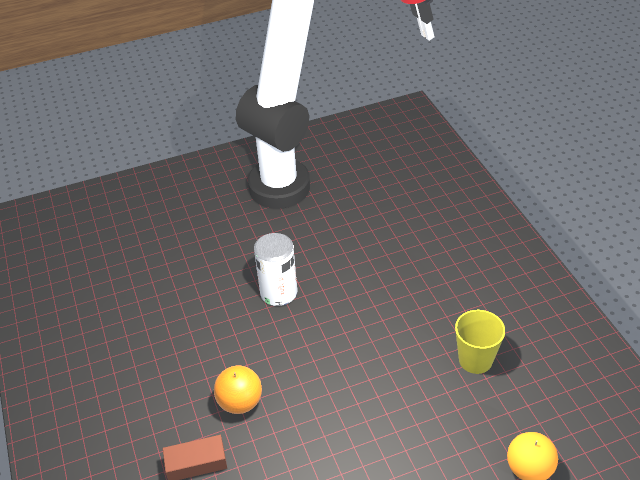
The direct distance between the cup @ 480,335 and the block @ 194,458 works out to 1.6 ft.
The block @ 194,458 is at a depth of 4.1 ft.
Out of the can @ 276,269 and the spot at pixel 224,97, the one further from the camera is the spot at pixel 224,97.
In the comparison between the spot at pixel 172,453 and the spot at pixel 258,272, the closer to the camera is the spot at pixel 172,453.
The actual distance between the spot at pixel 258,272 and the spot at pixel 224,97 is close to 6.0 ft.
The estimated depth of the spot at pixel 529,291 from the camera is 4.9 ft.
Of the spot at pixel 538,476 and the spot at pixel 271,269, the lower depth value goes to the spot at pixel 538,476.
